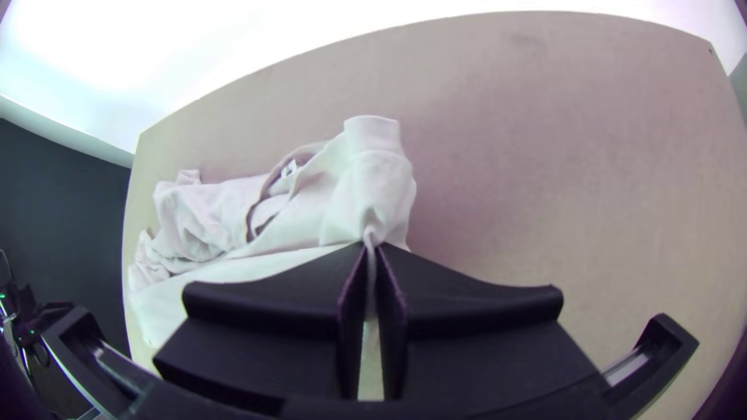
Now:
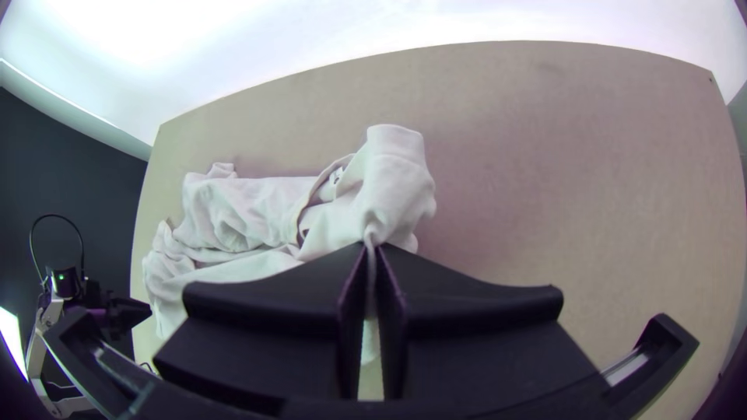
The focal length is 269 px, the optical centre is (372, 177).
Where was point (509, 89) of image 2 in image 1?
[480, 67]
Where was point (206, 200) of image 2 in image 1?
[172, 208]
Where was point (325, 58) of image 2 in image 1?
[287, 52]
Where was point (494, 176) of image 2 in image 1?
[466, 165]
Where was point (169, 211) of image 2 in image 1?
[148, 221]
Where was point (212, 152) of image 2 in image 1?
[184, 157]
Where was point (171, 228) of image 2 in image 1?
[151, 237]
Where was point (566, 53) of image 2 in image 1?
[544, 24]
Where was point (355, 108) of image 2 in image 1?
[315, 101]
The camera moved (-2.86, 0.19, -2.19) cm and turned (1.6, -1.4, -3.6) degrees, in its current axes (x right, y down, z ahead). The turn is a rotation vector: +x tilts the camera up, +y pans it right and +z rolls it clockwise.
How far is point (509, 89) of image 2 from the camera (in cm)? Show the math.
In image 1: (480, 67)
Lens distortion: too large to triangulate
Depth ~ 22.3 cm
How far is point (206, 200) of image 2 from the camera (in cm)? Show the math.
In image 1: (172, 208)
Lens distortion: too large to triangulate
Depth ~ 28.4 cm
